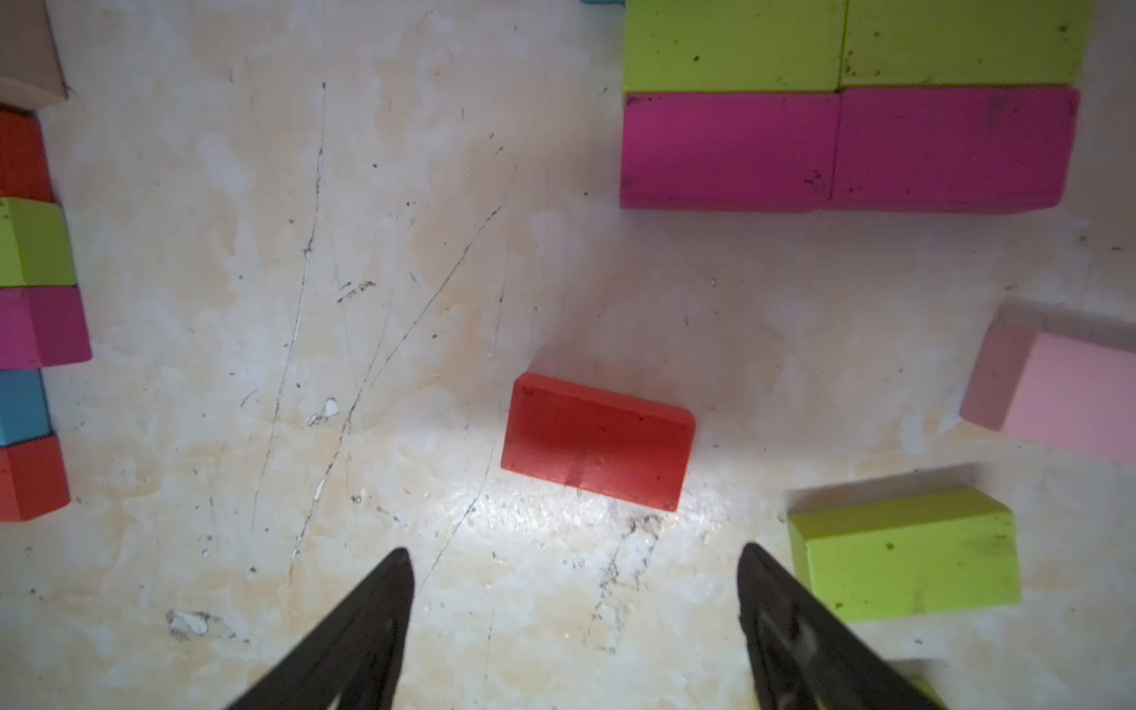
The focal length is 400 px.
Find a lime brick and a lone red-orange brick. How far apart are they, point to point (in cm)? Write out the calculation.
Lime brick: at (910, 554), depth ≈ 12.5 cm
Lone red-orange brick: at (599, 439), depth ≈ 13.1 cm
Offset across the image ≈ 10.2 cm
Depth offset = 13.1 - 12.5 = 0.6 cm
Total distance = sqrt(offset across the image^2 + depth offset^2) = sqrt(10.2^2 + 0.6^2) = 10.2 cm
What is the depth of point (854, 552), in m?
0.126
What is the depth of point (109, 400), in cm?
16.6
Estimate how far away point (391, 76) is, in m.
0.139
